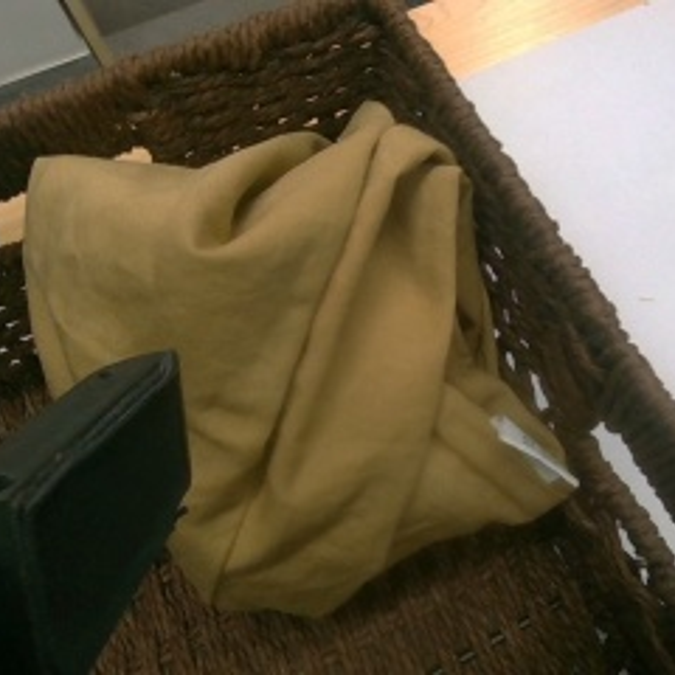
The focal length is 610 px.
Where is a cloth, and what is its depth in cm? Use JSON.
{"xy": [282, 260], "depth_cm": 14.7}
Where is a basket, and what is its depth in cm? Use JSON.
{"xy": [530, 597], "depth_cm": 21.7}
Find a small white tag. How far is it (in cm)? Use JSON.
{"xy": [513, 437], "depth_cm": 16.5}
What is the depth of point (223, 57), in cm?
19.3
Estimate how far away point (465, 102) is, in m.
0.174
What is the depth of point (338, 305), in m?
0.158
